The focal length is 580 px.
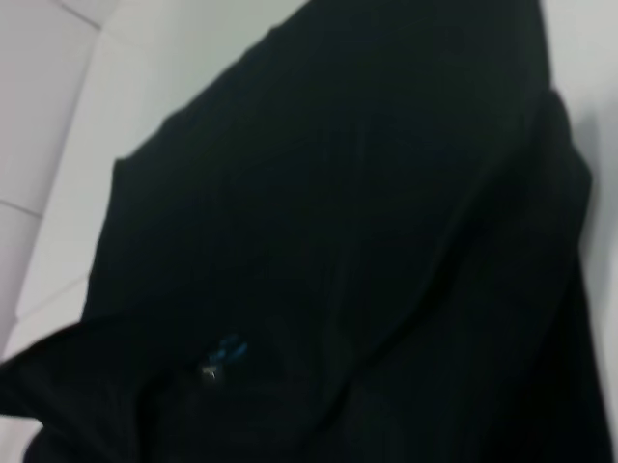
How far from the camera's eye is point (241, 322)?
1.235 ft

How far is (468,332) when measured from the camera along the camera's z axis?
9.72 inches

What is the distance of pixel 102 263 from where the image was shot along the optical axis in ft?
2.042

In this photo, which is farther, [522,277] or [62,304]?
[62,304]

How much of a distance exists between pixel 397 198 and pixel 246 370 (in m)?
0.136

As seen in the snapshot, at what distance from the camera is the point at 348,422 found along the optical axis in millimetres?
277

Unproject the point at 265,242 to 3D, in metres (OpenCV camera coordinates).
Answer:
(-0.034, 0.006, 0.403)

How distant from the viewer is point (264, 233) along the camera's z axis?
16.05 inches

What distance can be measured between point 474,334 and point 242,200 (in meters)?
0.247

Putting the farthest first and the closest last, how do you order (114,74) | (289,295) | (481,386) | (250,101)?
(114,74) → (250,101) → (289,295) → (481,386)

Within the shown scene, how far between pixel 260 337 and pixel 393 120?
154 millimetres

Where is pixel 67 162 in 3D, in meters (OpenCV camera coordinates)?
(-0.388, -0.112, 0.925)

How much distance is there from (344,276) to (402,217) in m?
0.046

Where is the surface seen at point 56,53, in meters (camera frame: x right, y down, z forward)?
(-0.441, -0.308, 1.009)

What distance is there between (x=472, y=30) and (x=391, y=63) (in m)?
0.060

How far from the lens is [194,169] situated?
0.538 metres

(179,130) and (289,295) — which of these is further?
(179,130)

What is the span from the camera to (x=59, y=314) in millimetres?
687

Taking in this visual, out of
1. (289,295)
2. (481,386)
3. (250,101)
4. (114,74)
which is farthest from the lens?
(114,74)

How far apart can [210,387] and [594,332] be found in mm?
233

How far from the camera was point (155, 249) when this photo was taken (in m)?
0.536

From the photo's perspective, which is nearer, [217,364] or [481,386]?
[481,386]

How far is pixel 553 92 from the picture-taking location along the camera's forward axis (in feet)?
0.896
